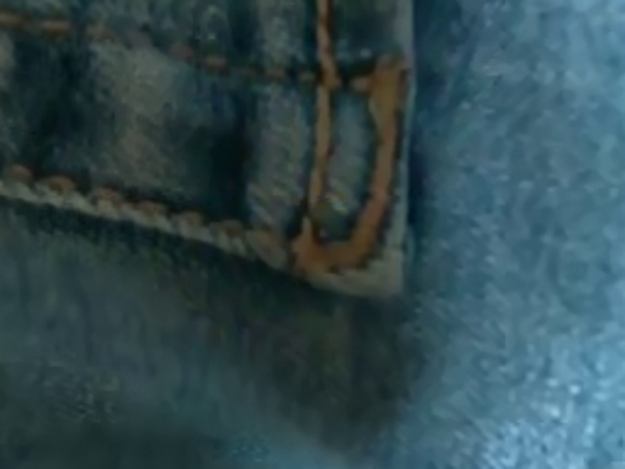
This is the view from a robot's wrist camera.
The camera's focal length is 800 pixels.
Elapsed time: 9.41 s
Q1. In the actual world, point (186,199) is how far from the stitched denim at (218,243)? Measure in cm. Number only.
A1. 0.8

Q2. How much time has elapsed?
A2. 9.41 s

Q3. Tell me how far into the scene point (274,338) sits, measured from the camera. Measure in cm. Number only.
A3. 12.0

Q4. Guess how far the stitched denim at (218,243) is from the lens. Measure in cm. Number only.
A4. 11.7

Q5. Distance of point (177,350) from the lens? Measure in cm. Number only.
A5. 11.8

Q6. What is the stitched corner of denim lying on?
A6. It is lying on more blue denim-like fabric.

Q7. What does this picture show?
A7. It is a blurry close-up of blue denim with orange-brown stitching along a folded edge and corner.

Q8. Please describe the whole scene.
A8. Blue denim fabric fills the view, with a darker hemmed piece at the upper left ending in a corner. Orange-brown thread runs along its seams and makes a thick U-shaped line near the corner. The fabric to the right is lighter and plain, and the area below the hem is in shadow.

